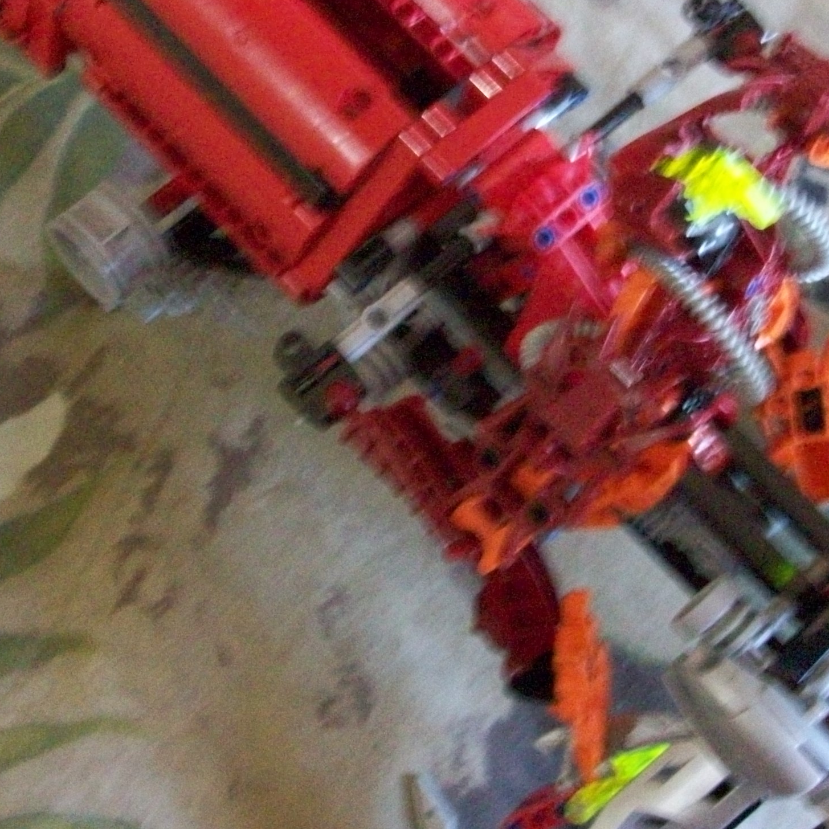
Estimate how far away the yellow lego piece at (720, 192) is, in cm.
46.2
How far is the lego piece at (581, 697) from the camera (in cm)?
45.8
